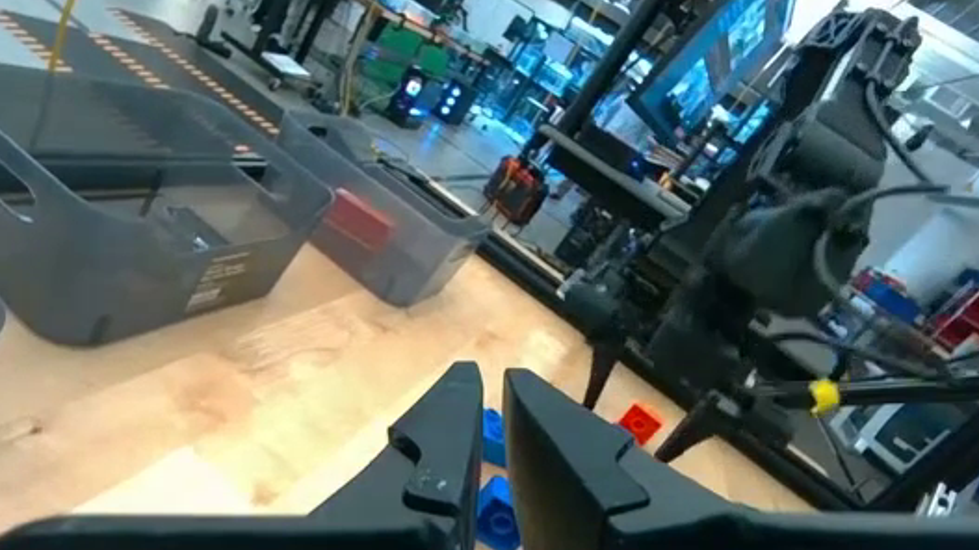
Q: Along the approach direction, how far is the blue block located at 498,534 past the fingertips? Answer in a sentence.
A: The forward offset of the blue block located at 498,534 from the gripper's fingertips along the approach axis is 17.8 centimeters.
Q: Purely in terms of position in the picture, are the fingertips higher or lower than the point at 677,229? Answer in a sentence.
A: The fingertips are lower in the picture.
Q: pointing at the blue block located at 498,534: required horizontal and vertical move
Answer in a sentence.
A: For a straight-on approach to the blue block located at 498,534, shift the end effector 2.5 centimeters to the right and 18.7 centimeters down.
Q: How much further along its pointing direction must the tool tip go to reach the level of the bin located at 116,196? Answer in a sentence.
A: The along-axis distance from the fingertips to the bin located at 116,196 works out to 32.4 centimeters.
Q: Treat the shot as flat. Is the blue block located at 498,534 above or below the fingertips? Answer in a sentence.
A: The blue block located at 498,534 appears below the fingertips in the shot.
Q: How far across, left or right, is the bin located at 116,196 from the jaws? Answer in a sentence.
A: The arm's lateral step to align the jaws with the bin located at 116,196 is 23.7 centimeters to the left.
